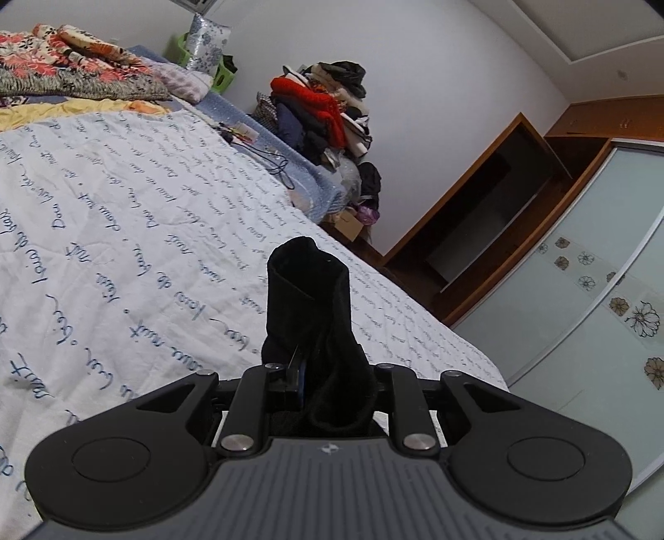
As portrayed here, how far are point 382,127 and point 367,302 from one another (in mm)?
2444

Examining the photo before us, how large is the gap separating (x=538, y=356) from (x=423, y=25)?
2916 millimetres

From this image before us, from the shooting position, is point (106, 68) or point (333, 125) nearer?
point (106, 68)

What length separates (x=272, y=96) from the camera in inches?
81.82

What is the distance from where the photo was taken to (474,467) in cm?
4.9

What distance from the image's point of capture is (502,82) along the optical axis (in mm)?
2289

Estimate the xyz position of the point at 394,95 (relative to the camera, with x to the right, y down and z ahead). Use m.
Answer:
(0.588, -1.654, 2.469)

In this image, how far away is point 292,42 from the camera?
7.503 feet

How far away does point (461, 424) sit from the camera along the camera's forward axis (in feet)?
0.224

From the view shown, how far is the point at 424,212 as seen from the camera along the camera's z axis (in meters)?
2.934

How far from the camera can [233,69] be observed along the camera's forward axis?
7.777ft

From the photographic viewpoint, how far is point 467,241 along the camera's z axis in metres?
4.118

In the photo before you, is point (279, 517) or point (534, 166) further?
point (534, 166)

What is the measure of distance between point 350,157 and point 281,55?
1.227 meters

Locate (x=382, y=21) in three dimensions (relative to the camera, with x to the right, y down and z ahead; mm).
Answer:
(489, -2388, 2160)

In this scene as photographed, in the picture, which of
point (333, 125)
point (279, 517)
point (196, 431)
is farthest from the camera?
point (333, 125)

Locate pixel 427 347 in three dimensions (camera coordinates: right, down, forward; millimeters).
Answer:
(233, 169, 709)

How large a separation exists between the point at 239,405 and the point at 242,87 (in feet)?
10.342

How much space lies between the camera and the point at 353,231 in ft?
8.636

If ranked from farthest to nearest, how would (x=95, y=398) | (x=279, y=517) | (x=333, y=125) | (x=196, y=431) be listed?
(x=333, y=125), (x=95, y=398), (x=196, y=431), (x=279, y=517)

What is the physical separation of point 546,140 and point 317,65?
2.378 meters

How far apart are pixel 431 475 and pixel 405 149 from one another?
9.781 ft

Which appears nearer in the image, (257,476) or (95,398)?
(257,476)
